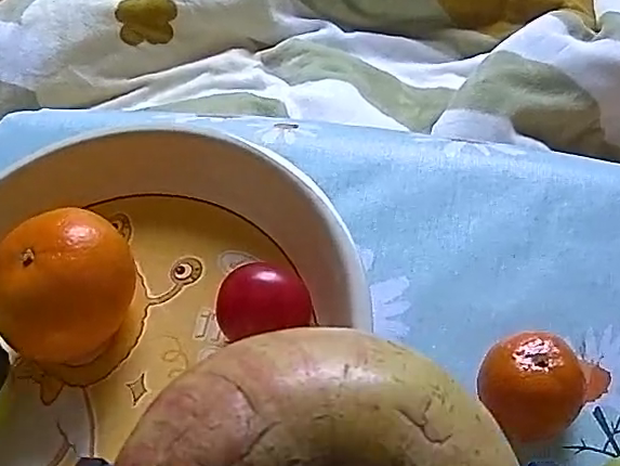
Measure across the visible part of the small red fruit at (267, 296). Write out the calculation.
Actual span ≈ 3.2 cm
Edge pixels: (215, 307), (307, 288)
Span in the image = √((307 - 215)² + (307 - 288)²) = 94 px
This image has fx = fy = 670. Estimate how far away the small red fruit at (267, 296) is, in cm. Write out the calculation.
Depth = focal length · actual span / span in the image = 670 · 3.2 / 94 = 22.8 cm
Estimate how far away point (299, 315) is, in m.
0.230
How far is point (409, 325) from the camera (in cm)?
25.2
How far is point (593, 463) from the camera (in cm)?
21.5
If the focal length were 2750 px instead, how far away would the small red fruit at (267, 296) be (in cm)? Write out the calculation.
Depth = focal length · actual span / span in the image = 2750 · 3.2 / 94 = 93.6 cm
